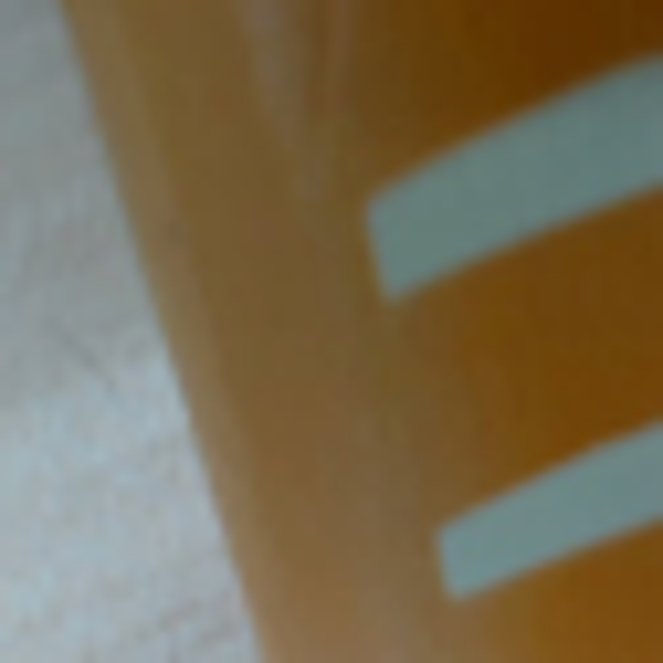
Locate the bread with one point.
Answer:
[552,110]

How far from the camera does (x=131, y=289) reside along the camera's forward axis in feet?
0.294

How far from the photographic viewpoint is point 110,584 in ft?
0.341

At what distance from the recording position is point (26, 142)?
0.083 m

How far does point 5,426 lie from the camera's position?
0.311ft

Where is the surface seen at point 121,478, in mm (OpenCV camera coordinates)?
(-16, 8, 99)

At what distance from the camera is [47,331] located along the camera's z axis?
91 mm

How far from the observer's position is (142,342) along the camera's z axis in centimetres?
9.2

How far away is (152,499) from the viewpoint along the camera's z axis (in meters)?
0.100

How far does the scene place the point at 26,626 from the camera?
0.346 feet
